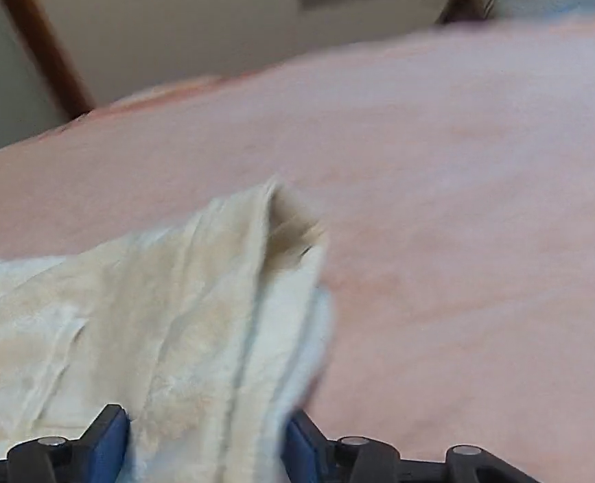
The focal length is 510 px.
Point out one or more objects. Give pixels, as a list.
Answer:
- pants (99, 332)

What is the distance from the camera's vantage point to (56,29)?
4.601 ft

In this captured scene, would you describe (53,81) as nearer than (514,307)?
No

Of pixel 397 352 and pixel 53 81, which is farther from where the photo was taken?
pixel 53 81

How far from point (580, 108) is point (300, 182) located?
0.648 ft

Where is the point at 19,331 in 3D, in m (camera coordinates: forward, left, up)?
(0.203, 0.124, -0.038)

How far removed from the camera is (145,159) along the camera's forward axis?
1.386ft

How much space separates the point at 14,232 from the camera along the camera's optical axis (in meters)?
0.39

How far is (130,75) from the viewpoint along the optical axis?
146.3cm

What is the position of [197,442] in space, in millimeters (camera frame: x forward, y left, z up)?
(121, 24, -51)

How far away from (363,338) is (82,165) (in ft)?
1.18

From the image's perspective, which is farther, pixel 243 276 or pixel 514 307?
pixel 514 307

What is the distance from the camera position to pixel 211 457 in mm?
118

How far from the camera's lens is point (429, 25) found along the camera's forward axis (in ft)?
3.84

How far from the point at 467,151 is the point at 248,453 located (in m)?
0.23

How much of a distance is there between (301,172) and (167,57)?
1243 mm

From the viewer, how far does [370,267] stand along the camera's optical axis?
0.24 meters

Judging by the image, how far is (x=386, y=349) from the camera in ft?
0.65
